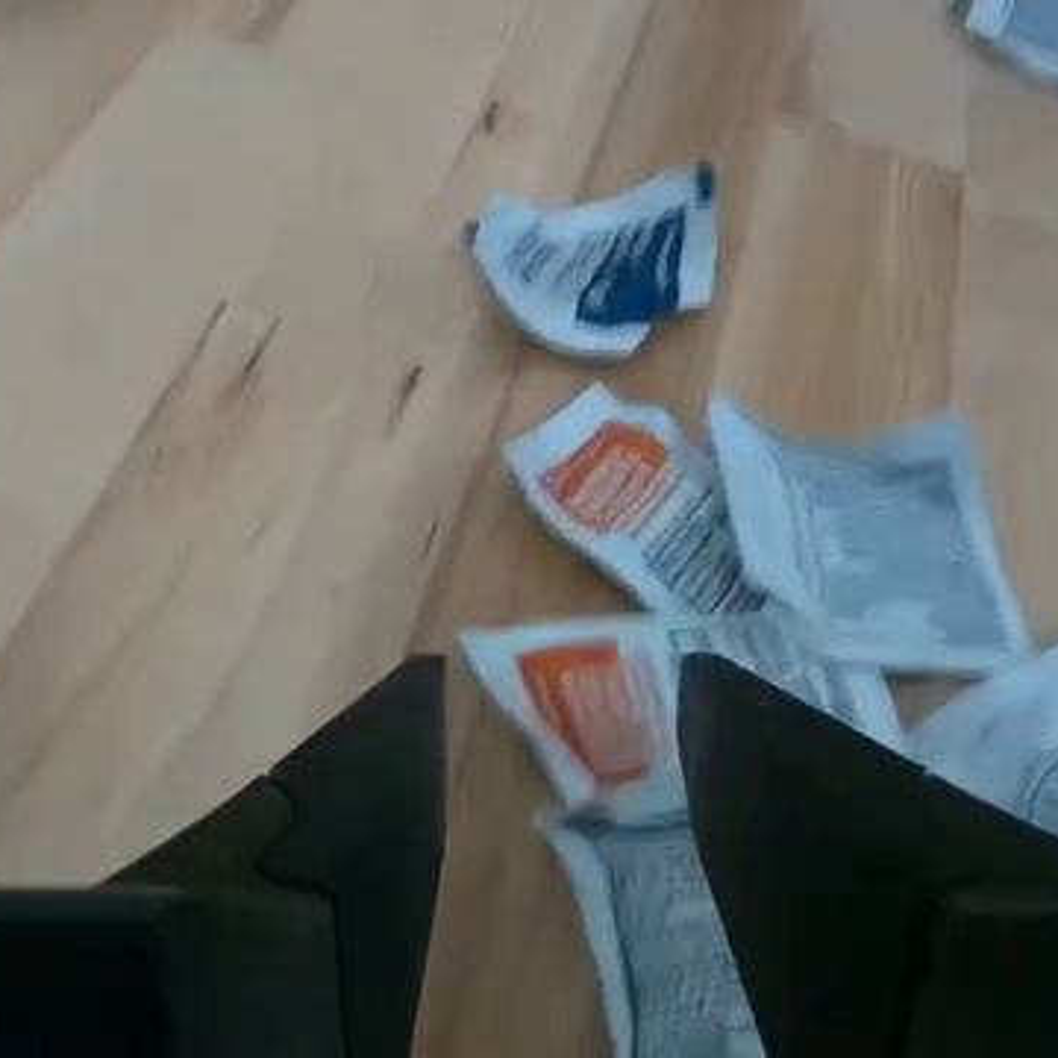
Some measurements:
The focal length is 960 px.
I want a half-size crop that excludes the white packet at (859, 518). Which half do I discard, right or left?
right
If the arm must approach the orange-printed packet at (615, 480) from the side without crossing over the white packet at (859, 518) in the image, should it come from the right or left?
left
